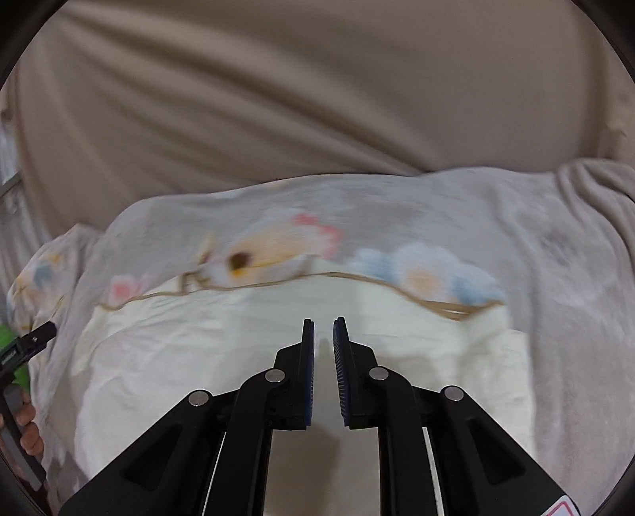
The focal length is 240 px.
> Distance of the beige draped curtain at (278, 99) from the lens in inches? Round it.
10 inches.
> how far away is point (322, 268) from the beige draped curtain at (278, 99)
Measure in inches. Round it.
9 inches.
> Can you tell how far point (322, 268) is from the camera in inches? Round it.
10 inches.
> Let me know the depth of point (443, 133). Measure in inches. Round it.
11 inches.
